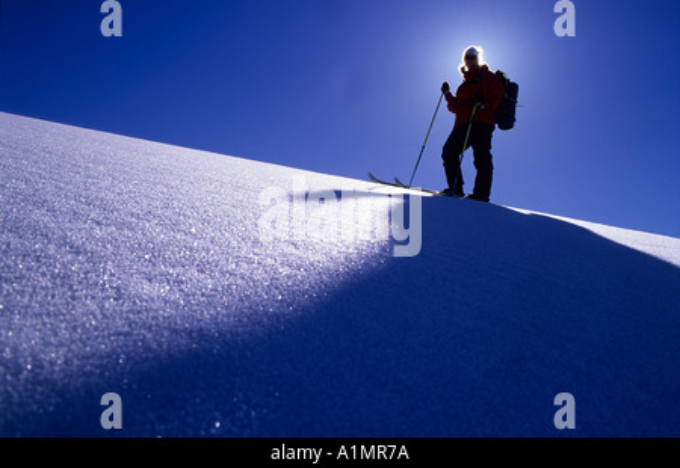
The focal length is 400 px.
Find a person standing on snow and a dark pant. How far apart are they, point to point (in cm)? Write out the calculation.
Person standing on snow: at (475, 129), depth: about 418.5 cm
Dark pant: at (479, 157), depth: about 413.7 cm
Gap across the image: about 31.0 cm
Depth gap = 418.5 - 413.7 = 4.8 cm
Total distance = sqrt(gap across the image^2 + depth gap^2) = sqrt(31.0^2 + 4.8^2) = 31.4 cm
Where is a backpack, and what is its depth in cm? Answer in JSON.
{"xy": [506, 103], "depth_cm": 420.0}
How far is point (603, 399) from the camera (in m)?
1.164
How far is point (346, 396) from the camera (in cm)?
109.7
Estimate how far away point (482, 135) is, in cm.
415.0
